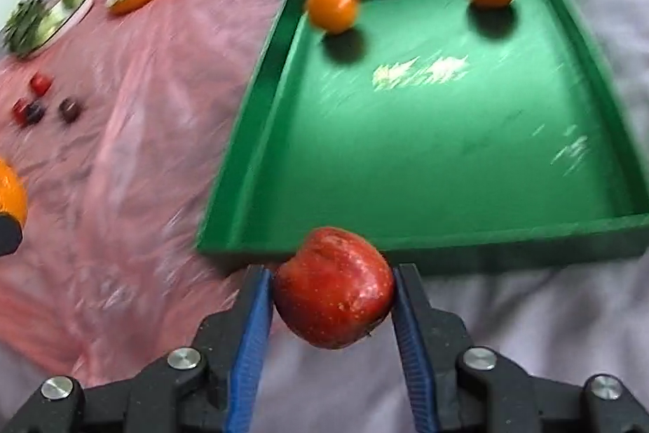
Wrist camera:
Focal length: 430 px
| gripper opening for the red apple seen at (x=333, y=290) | 29 mm |
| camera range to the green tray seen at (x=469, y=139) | 234 mm |
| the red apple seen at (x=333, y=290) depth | 105 mm |
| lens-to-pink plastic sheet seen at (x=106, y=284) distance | 237 mm |
